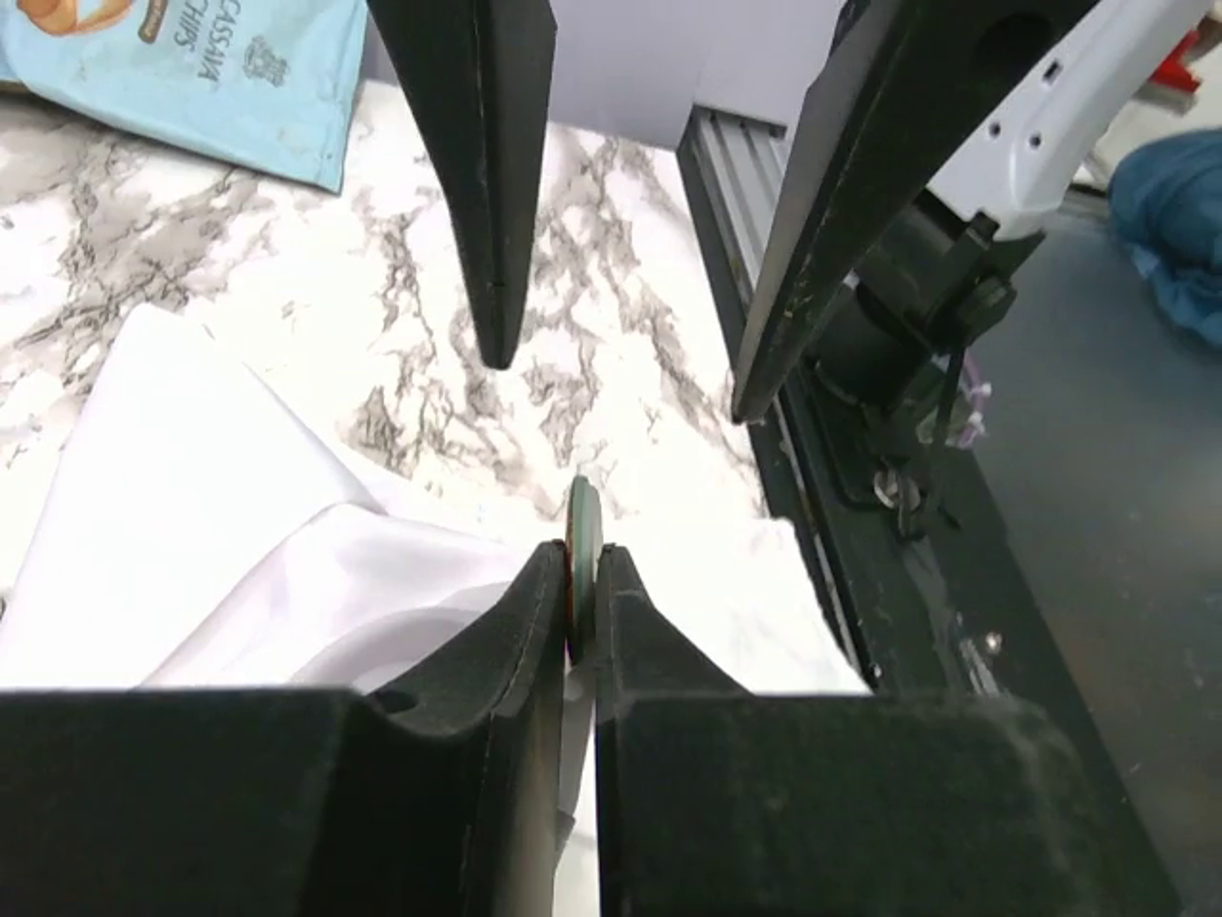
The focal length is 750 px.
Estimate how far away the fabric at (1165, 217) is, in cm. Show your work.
Actual span: about 17.4 cm
Edge pixels: (1165, 140), (1165, 314)
Apparent span = 314 - 140 = 174 px
Depth = focal length * actual span / apparent span = 750 * 17.4 / 174 = 75.0 cm
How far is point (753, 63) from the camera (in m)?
0.63
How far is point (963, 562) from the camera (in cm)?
42.4
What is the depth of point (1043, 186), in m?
0.34
